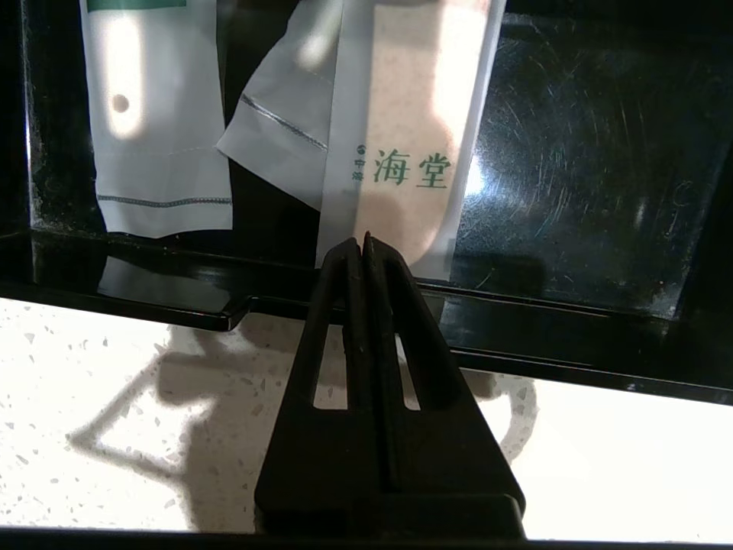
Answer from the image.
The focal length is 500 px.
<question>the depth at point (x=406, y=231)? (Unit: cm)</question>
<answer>About 13.4 cm from the camera.</answer>
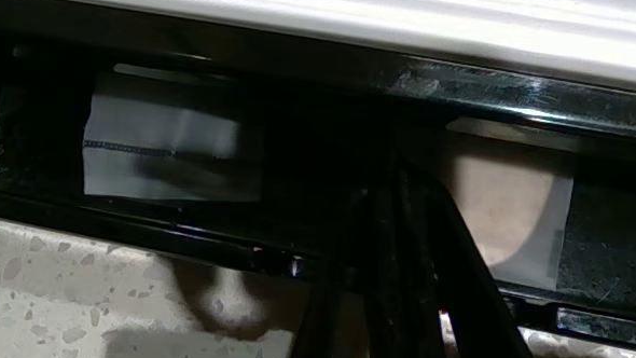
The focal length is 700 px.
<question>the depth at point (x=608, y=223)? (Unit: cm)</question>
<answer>About 14.4 cm from the camera.</answer>
